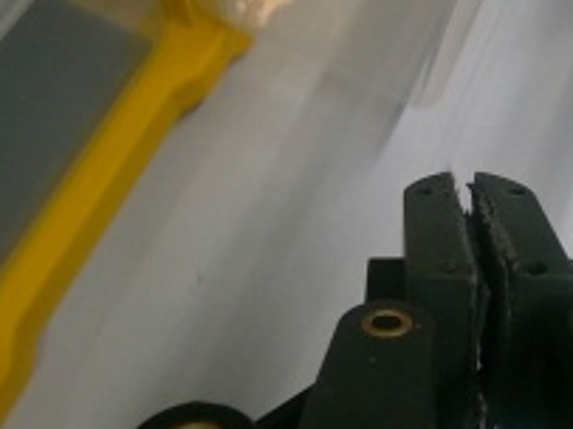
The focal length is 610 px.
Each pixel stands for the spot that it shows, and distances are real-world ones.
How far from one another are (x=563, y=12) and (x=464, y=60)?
0.049 metres

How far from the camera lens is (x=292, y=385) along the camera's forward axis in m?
0.182

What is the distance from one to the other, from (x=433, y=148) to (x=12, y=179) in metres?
0.124

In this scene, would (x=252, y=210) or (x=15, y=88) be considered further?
(x=252, y=210)

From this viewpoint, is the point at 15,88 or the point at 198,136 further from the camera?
the point at 198,136

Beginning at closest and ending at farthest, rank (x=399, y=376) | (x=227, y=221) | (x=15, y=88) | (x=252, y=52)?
(x=399, y=376) → (x=15, y=88) → (x=227, y=221) → (x=252, y=52)

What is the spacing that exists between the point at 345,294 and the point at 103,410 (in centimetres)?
7.4

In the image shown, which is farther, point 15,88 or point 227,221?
point 227,221

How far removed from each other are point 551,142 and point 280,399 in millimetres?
125

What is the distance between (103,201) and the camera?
7.18 inches

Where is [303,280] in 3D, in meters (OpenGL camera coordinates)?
(0.006, -0.020, -0.193)

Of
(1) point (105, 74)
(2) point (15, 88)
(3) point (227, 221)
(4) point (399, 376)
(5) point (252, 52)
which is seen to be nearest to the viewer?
(4) point (399, 376)

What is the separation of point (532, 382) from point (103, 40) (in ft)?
0.462

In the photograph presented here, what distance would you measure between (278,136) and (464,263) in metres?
0.141

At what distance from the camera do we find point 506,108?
0.691 feet

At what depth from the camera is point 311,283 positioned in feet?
0.631

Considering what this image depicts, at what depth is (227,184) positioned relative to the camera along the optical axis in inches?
8.07

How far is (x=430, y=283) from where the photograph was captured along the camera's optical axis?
2.90 inches

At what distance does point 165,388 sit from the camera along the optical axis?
0.605 feet

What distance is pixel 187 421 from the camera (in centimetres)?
6.1

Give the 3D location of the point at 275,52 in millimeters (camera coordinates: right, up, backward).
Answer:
(-3, 58, -222)

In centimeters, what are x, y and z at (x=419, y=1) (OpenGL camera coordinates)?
(3.4, 5.6, -15.4)

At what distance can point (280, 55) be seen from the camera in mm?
222
